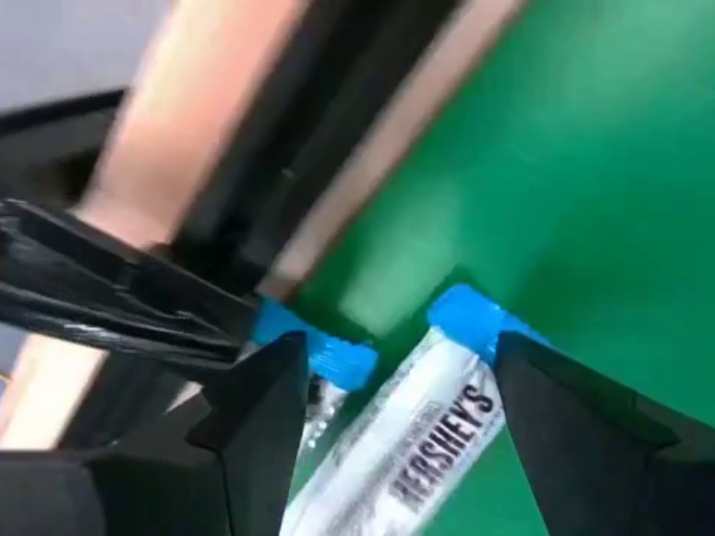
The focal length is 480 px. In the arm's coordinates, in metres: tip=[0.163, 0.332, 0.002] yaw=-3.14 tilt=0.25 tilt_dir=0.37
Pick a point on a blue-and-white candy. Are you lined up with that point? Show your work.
Blue-and-white candy: at (437, 432)
Going straight down, the gripper lands at: (409, 356)
Error right in the image ~ 0.008 m
Error up in the image ~ -0.015 m
Image right, in the arm's axes = (cos(yaw), sin(yaw)) = (cos(-3.14), sin(-3.14)) = (-1.000, -0.002)
Image up, in the arm's axes = (-sin(yaw), cos(yaw)) = (0.002, -1.000)
Move = error right * image right + error up * image up = 0.008 * (-1.000, -0.002) + (-0.015) * (0.002, -1.000) = (-0.008, 0.015) m
Target = tip + move = (0.163, 0.332) + (-0.008, 0.015) = (0.155, 0.347) m
Distance to move = sqrt((-0.008)**2 + 0.015**2) = 0.017 m
Lined up (within 0.02 m)? 0.017 < 0.02, so yes
